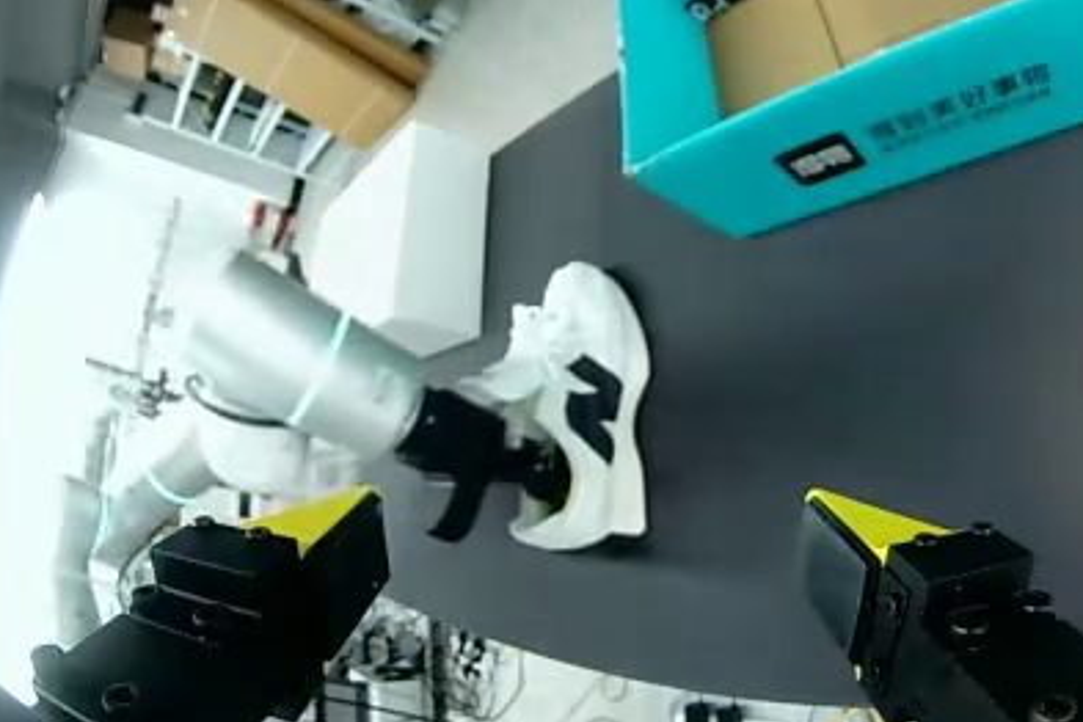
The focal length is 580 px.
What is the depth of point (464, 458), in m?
0.442
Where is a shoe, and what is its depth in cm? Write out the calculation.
Location: (571, 373)
Opposite edges: (539, 308), (610, 534)
Span in the image = sqrt((610 - 539)^2 + (534 - 308)^2) = 237 px
Physical span: about 22.7 cm
Depth = focal length * physical span / span in the image = 580 * 22.7 / 237 = 55.6 cm
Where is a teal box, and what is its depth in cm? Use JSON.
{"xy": [1048, 59], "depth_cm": 26.3}
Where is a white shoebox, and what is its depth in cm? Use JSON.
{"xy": [406, 230], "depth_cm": 74.3}
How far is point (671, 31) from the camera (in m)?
0.545
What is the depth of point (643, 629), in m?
0.487
